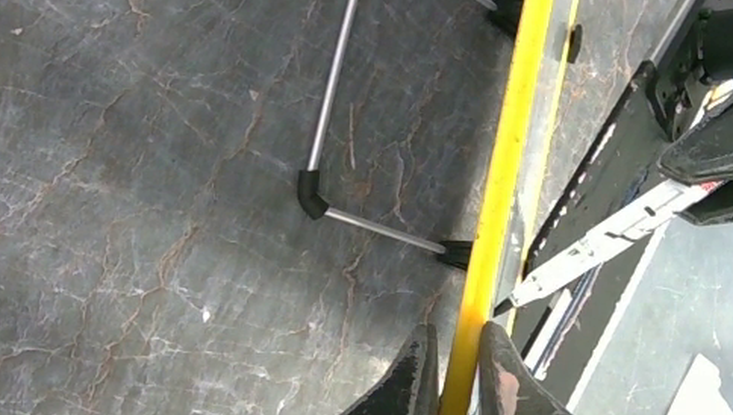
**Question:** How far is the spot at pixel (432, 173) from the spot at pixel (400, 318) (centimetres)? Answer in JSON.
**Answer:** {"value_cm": 8.9}

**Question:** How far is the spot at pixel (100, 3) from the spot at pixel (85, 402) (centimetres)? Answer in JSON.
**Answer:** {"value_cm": 16.3}

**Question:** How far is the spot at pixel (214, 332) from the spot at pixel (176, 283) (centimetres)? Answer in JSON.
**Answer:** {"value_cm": 3.0}

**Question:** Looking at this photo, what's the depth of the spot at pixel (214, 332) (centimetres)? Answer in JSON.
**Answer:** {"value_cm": 31.9}

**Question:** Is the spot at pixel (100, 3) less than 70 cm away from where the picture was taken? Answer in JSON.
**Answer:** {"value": true}

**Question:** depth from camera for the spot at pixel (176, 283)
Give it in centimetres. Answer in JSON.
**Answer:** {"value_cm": 30.8}

